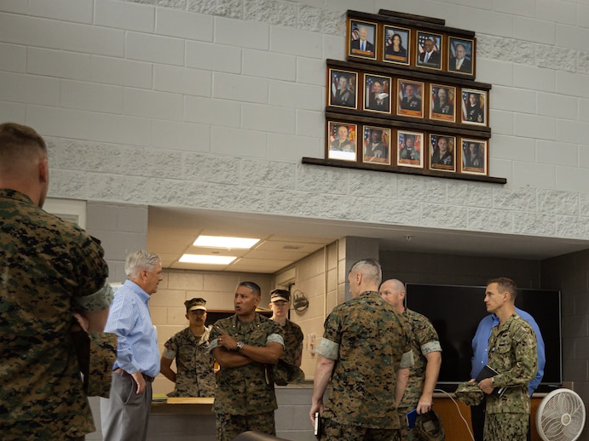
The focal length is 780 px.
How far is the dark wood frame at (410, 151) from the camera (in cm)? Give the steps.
Edges: (410, 131), (410, 167)
True size: about 29.0 cm
Size in pixels = 167 - 131 = 36 px
Depth = focal length * true size / size in pixels = 780 * 29.0 / 36 = 628.3 cm
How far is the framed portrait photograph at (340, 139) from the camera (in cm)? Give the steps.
Edges: (342, 122), (342, 160)
True size: about 29.8 cm
Size in pixels = 160 - 122 = 38 px
Depth = focal length * true size / size in pixels = 780 * 29.8 / 38 = 611.7 cm
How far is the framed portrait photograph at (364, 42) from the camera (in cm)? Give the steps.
Edges: (362, 21), (362, 58)
True size: about 29.5 cm
Size in pixels = 58 - 21 = 37 px
Depth = focal length * true size / size in pixels = 780 * 29.5 / 37 = 621.9 cm
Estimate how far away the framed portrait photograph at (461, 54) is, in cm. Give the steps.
Edges: (461, 37), (461, 74)
True size: about 30.5 cm
Size in pixels = 74 - 37 = 37 px
Depth = focal length * true size / size in pixels = 780 * 30.5 / 37 = 643.0 cm
